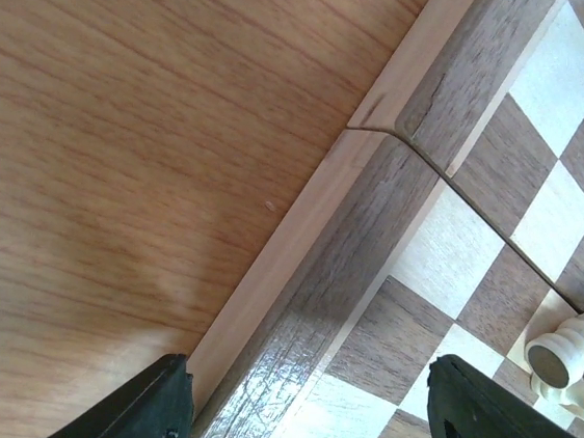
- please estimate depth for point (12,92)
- In camera coordinates, point (12,92) has a depth of 8.6 cm.
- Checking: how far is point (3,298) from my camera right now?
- The estimated depth of point (3,298) from the camera is 9.3 cm.
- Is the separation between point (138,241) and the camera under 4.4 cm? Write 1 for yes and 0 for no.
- 0
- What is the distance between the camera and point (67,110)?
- The scene depth at point (67,110) is 9.1 cm.
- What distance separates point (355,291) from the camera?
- Point (355,291) has a depth from the camera of 9.9 cm.
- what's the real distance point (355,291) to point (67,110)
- Between point (355,291) and point (67,110), the distance is 7.7 cm.
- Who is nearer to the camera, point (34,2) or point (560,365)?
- Of point (34,2) and point (560,365), the one in front from the camera's view is point (34,2).
